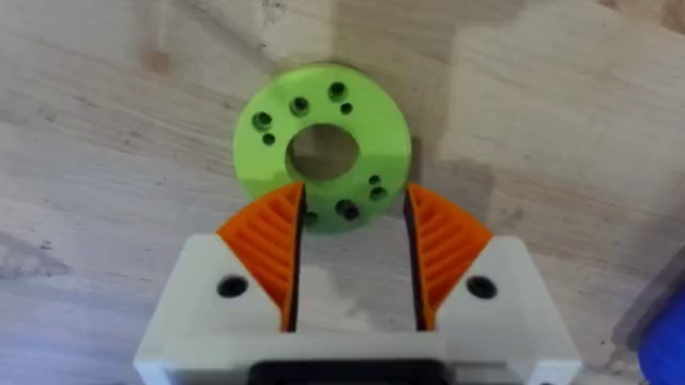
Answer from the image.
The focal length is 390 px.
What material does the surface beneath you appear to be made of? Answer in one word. Wood
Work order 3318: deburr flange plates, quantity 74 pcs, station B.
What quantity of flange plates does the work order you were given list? 74 pcs
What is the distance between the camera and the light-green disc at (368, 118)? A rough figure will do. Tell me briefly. About 19 cm from the camera.
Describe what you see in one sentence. A flat, round, lime-green part with a large central hole and several smaller holes lies on a pale wooden surface near my orange-tipped gripper fingers, with part of a blue object at the right edge.
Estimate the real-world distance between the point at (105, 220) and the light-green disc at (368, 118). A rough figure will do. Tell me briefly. approx 16 cm
